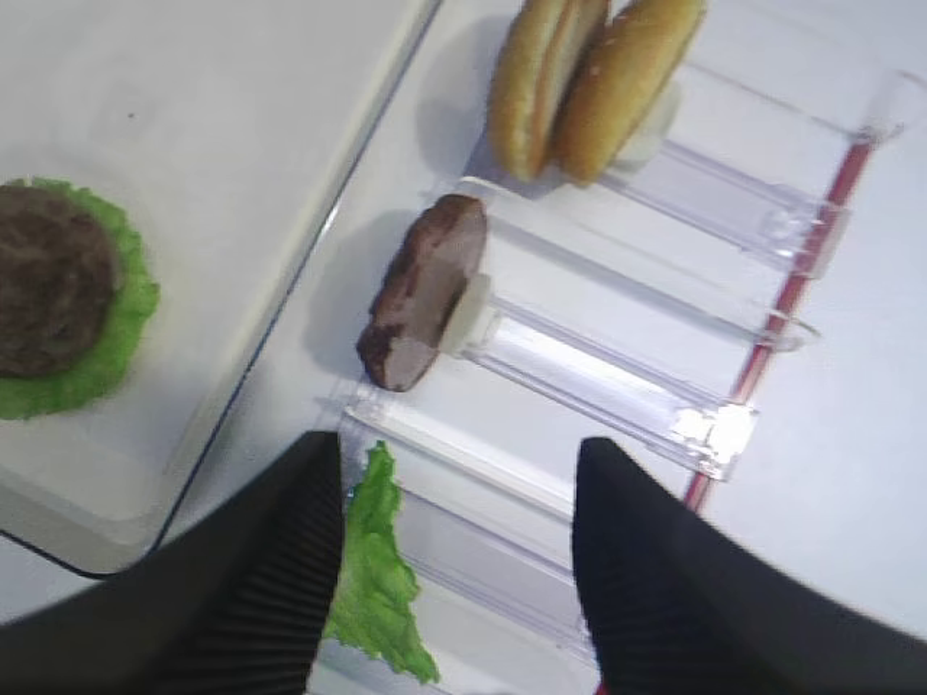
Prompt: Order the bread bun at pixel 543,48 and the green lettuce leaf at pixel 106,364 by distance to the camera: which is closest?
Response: The bread bun

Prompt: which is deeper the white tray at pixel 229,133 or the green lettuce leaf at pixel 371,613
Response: The white tray

